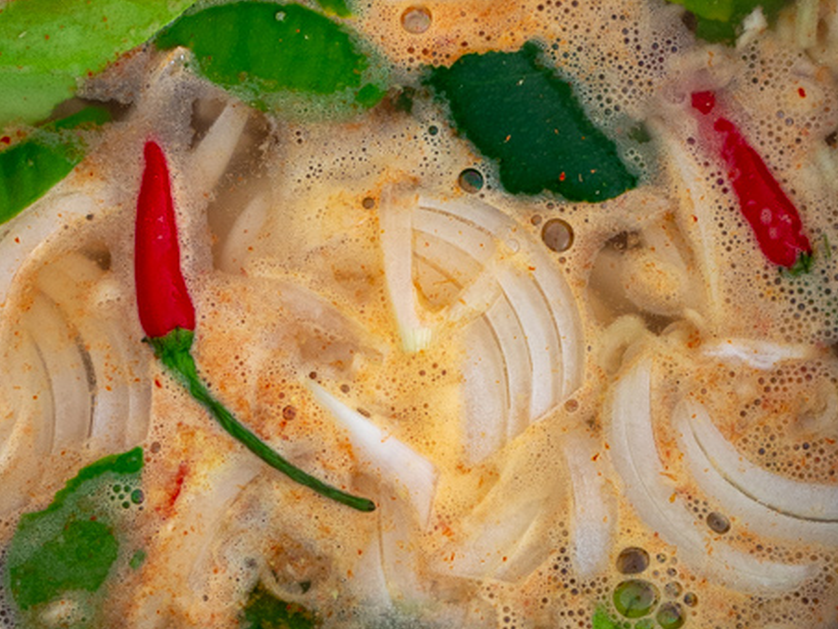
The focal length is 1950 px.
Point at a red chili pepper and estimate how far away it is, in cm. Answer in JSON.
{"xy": [180, 317], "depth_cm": 31.7}
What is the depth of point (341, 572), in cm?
31.9
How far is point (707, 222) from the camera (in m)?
0.319
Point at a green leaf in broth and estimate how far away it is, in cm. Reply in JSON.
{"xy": [76, 581], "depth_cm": 31.8}
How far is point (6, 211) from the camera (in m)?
0.319
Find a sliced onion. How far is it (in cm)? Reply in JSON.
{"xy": [507, 322], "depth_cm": 31.8}
